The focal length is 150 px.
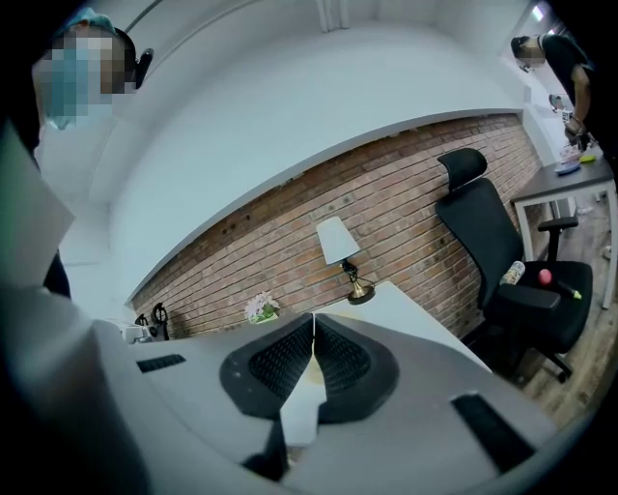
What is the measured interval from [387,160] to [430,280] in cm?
69.9

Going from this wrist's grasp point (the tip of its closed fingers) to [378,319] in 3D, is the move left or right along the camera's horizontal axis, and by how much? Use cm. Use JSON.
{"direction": "right", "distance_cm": 22.4}

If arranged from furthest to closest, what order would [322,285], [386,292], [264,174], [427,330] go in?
1. [322,285]
2. [264,174]
3. [386,292]
4. [427,330]

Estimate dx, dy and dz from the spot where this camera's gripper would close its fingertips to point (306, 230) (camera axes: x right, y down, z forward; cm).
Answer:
(-2.1, -12.1, 65.2)

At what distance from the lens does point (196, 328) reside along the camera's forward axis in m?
0.912

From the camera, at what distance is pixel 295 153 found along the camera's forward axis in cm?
62.0

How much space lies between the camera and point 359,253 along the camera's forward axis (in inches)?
28.04

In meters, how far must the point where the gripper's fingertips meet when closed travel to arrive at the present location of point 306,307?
0.718

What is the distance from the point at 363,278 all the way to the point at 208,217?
90.3 centimetres

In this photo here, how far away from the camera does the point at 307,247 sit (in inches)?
29.82

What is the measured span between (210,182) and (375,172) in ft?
3.024

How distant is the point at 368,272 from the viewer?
70.4 cm

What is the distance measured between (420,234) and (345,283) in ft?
1.563

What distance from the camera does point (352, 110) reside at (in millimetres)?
574

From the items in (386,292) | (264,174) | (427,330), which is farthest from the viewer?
(264,174)

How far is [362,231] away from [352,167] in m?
0.349

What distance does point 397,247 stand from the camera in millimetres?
679

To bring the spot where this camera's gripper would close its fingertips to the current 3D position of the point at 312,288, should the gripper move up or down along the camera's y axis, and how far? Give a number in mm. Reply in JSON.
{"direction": "down", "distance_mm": 187}

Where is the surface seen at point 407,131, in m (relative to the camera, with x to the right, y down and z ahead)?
(0.580, -0.674, 0.652)

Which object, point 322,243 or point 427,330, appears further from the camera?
point 322,243

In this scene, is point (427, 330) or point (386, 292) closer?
point (427, 330)

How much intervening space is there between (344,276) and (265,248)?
0.460 m

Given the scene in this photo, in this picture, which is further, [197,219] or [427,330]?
[197,219]

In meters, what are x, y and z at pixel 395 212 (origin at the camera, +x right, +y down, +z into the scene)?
(0.431, -0.162, 0.681)

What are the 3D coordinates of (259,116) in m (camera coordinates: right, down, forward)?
(-0.303, -0.732, 0.651)

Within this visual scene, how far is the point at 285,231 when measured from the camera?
778mm

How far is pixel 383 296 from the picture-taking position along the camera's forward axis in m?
0.541
